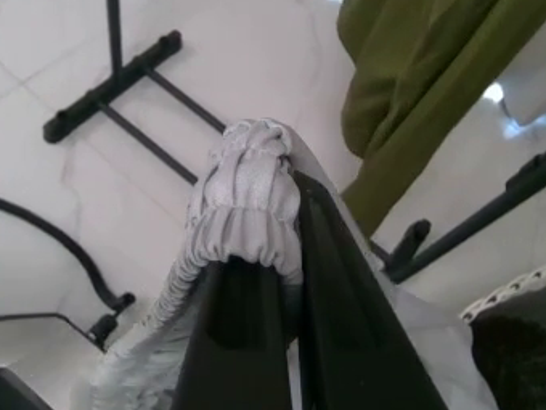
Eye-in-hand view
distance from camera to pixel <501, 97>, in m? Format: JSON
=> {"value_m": 1.377}
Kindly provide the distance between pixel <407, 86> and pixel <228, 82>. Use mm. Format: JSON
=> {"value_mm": 797}
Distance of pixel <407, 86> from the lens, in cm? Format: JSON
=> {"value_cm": 48.1}
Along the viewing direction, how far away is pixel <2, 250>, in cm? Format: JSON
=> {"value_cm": 93.0}
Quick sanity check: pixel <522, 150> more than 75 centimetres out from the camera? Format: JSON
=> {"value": true}
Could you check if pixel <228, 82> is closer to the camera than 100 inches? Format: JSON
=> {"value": true}
